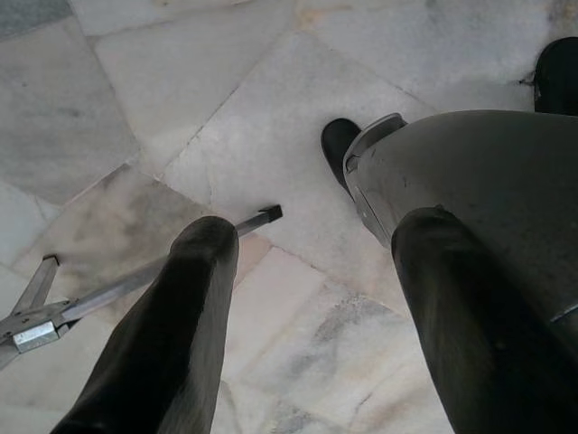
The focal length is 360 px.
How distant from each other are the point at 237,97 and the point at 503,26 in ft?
1.300

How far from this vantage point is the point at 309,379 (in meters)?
0.689

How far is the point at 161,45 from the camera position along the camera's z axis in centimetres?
54.9

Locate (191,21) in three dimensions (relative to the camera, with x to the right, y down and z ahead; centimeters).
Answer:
(-15.1, -29.8, 53.7)

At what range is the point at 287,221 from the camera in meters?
0.610

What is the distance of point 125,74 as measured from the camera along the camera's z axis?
0.564m

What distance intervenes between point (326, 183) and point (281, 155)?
0.085m

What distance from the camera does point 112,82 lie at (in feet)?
1.867

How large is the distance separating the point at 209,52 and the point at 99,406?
573mm

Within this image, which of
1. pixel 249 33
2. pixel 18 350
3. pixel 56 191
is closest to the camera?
pixel 18 350

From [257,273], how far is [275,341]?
138 millimetres

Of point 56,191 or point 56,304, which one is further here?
point 56,191

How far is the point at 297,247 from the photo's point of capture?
621mm

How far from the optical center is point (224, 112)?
570 millimetres

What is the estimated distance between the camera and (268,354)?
2.233ft

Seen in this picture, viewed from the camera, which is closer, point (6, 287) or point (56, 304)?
point (56, 304)

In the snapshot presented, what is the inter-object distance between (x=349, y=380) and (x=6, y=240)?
68.3 centimetres

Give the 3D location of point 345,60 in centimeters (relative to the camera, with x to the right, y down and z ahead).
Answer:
(8.0, -23.9, 53.8)

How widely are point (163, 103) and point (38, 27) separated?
22.1 cm

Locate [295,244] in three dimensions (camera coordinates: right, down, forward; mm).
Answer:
(7, 42, 620)

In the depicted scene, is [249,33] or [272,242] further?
[272,242]

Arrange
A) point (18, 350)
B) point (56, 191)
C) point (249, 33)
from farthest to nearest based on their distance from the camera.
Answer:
point (56, 191), point (249, 33), point (18, 350)

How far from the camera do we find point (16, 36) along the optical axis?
56.1cm
